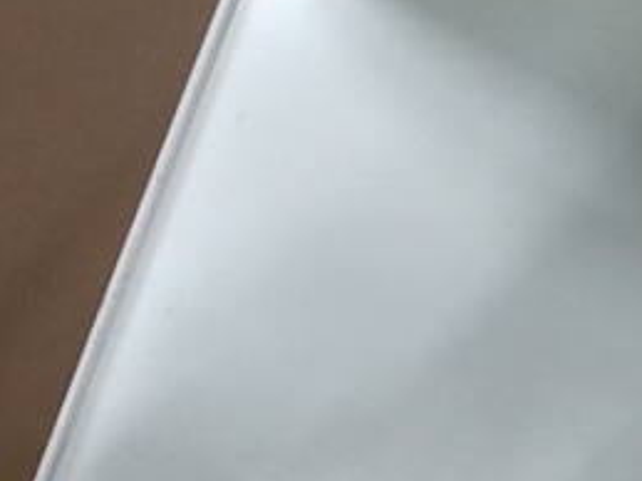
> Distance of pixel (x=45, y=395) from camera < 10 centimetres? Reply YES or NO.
NO
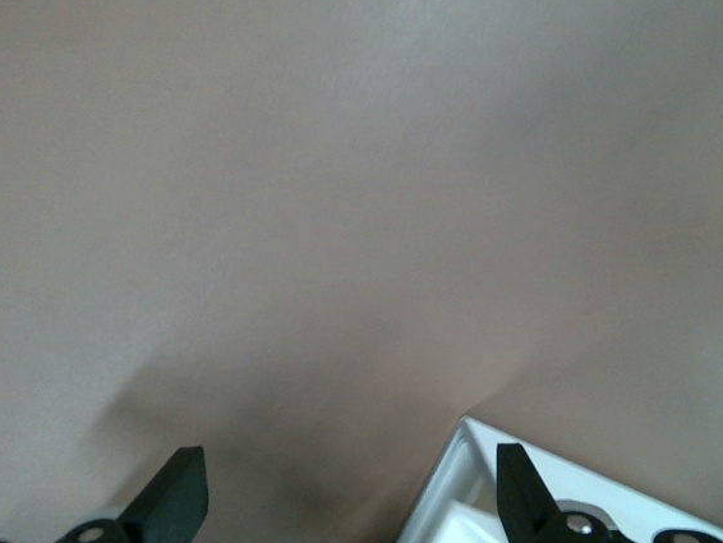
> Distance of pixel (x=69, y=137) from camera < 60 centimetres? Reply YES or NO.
YES
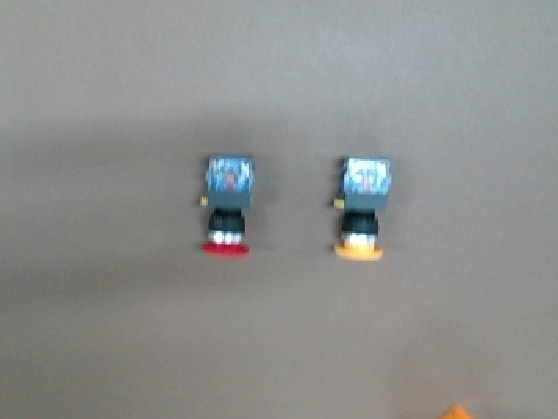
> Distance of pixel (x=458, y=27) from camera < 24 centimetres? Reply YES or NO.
NO
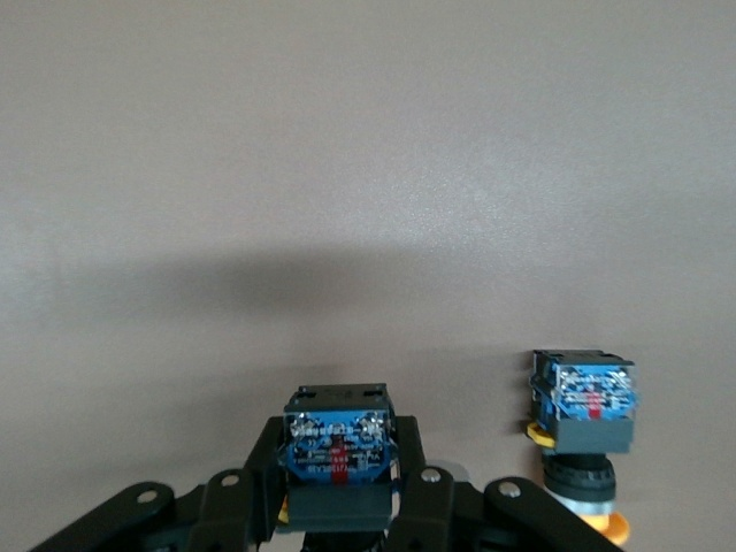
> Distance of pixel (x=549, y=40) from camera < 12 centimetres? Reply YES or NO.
NO
